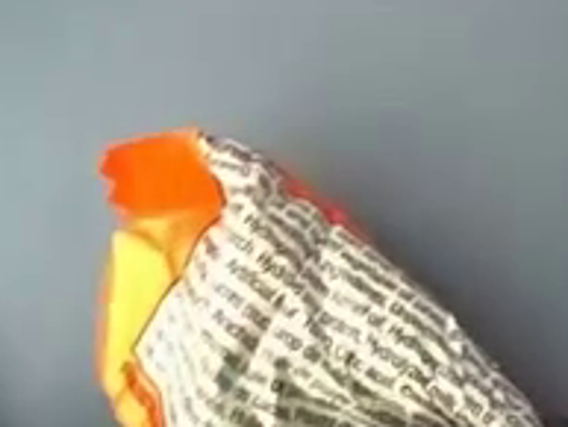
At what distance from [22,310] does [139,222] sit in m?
0.044

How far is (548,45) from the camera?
9.6 centimetres

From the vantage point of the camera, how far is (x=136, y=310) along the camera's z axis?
0.107 metres

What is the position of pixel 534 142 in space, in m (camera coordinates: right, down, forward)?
(0.026, -0.007, 0.099)

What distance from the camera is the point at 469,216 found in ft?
0.341

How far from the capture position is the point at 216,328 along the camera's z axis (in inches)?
3.98

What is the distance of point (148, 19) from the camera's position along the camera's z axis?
12.4 cm

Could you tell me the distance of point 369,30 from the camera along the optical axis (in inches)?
4.23

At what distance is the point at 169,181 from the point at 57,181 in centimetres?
3.4

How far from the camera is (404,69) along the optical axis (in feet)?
0.347

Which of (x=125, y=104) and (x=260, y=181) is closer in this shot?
(x=260, y=181)

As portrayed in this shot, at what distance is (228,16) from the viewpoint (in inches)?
4.62

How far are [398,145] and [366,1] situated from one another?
16 millimetres

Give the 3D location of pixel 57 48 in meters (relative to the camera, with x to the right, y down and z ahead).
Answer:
(-0.029, -0.021, 0.132)

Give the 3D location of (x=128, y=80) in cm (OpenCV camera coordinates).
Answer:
(-1.9, -1.6, 12.7)

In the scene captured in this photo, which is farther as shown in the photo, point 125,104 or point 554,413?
point 125,104

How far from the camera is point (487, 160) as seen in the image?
102 mm

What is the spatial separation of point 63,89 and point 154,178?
0.031 m

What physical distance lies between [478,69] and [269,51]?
2.6 centimetres
